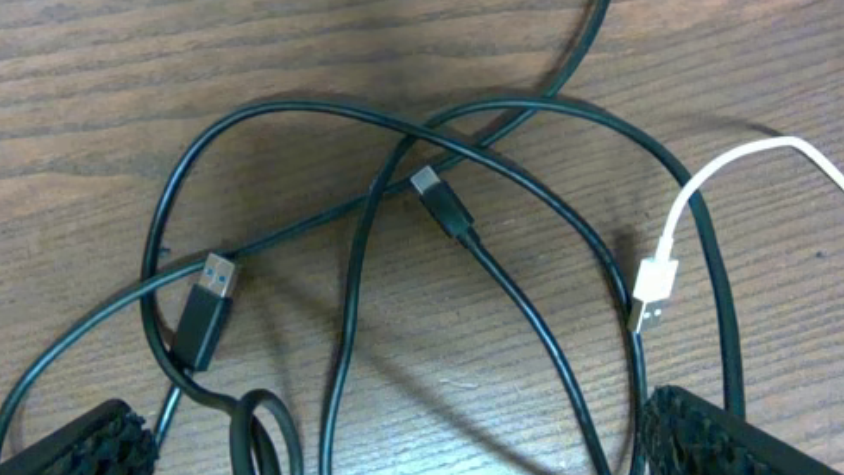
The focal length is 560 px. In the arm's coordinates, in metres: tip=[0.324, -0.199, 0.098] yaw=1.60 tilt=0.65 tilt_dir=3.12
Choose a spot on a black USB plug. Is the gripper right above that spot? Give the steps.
Black USB plug: at (206, 311)
Spot straight below the gripper: (375, 382)
Gap right in the image ~ -0.057 m
Gap up in the image ~ 0.023 m
Image right, in the arm's axes = (cos(yaw), sin(yaw)) = (cos(1.60), sin(1.60)) = (-0.029, 1.000)
Image up, in the arm's axes = (-sin(yaw), cos(yaw)) = (-1.000, -0.029)
Move = gap right * image right + gap up * image up = -0.057 * (-0.029, 1.000) + 0.023 * (-1.000, -0.029) = (-0.021, -0.058) m
Goal = tip + move = (0.324, -0.199) + (-0.021, -0.058) = (0.303, -0.257) m
Length of the move = sqrt((-0.021)**2 + (-0.058)**2) = 0.062 m
Lined up (within 0.02 m)? 0.062 >= 0.02, so no
